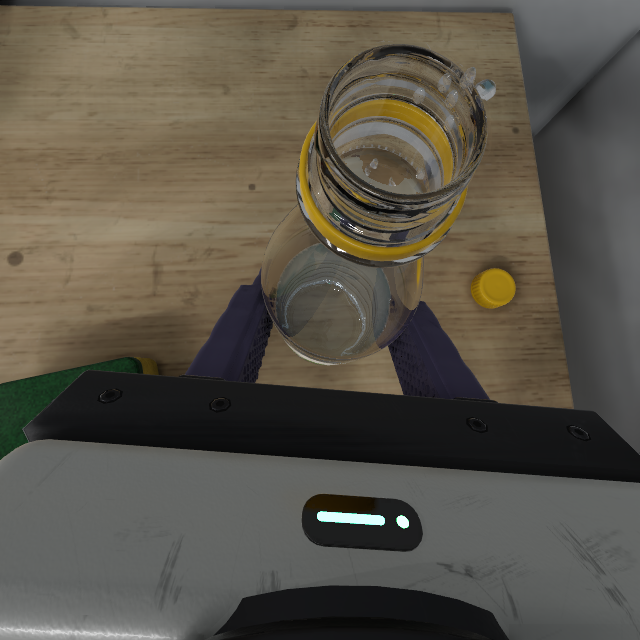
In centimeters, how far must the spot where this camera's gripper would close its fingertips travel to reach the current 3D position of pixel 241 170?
14.4

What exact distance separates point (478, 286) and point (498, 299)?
0.018 metres

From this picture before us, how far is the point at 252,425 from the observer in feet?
0.222

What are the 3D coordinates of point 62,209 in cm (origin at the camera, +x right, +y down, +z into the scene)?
(-20.9, -9.0, 26.2)

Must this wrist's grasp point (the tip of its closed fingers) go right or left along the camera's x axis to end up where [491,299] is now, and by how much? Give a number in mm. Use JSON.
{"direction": "right", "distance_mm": 129}

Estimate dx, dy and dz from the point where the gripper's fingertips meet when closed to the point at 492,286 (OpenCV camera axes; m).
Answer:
(0.131, -0.003, 0.049)

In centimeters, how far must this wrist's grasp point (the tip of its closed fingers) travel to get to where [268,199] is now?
11.3

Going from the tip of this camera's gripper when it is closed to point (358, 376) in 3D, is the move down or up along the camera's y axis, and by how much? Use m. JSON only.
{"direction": "down", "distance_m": 0.069}

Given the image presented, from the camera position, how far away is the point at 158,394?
0.239ft

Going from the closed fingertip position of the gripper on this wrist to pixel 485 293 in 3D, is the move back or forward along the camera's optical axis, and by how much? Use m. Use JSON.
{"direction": "forward", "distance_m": 0.048}

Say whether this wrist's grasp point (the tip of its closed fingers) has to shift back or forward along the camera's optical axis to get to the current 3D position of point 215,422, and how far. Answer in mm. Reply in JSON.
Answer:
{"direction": "back", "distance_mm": 139}

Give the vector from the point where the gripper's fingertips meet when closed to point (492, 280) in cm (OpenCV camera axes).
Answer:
(13.1, -0.7, 5.0)

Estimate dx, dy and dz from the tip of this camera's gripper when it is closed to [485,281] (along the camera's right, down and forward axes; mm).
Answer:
(125, -7, 50)

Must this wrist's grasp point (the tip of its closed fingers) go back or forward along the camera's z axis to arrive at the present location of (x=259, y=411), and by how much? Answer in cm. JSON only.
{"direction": "back", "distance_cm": 13.6}

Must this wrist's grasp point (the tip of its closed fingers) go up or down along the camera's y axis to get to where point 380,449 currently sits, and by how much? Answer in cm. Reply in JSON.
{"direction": "down", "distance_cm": 5.0}

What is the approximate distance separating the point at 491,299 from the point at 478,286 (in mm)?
14

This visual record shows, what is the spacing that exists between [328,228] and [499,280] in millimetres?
248

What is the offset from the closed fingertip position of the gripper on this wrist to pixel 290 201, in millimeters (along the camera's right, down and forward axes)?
(-31, -76, 66)

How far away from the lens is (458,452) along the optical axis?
6.6 centimetres

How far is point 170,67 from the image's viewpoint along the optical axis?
28.6 centimetres
